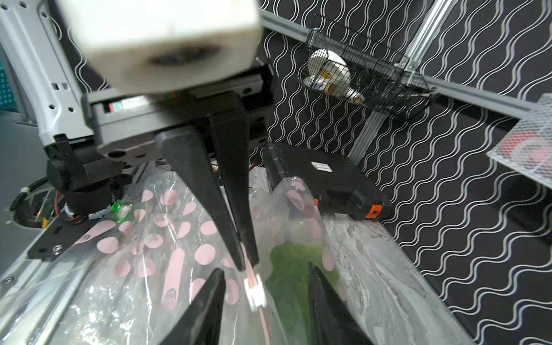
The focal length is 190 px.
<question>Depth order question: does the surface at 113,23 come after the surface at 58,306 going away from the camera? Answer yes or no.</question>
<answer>no</answer>
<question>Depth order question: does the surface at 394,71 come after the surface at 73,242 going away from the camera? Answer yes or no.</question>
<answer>yes</answer>
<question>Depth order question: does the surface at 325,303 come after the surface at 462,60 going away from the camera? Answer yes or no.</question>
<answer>no</answer>
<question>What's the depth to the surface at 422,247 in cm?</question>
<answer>roughly 53.5cm</answer>
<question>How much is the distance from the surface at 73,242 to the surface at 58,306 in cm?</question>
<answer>roughly 8.7cm</answer>
